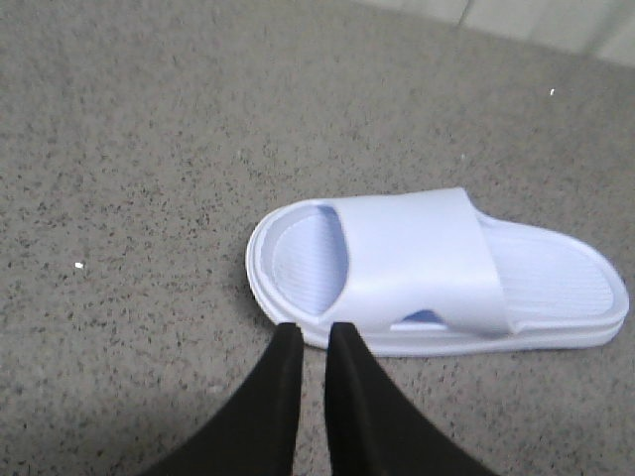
### How far away from the viewer does the spot at pixel (25, 379) sit? Answer in a sentence.
The depth is 213 millimeters.

### The spot at pixel (199, 409): more than 160 millimeters from the lens or not? True or false?
true

### Along the viewing direction, how far away is the spot at pixel (493, 305)? Tell me briefly.
241 millimeters or so.

### distance from camera to the spot at pixel (47, 279)? Tell me briefly.
243 millimeters from the camera.

### How much distance separates the camera from the spot at pixel (417, 203)? Tell me briefly.
Maybe 278 millimeters.

### What's the range from the camera to the spot at pixel (308, 380)? Answer in a sentence.
That's 246 millimeters.

### How far is the spot at pixel (191, 241) from me, looking through this camera? Tell me briefly.
279 millimeters.

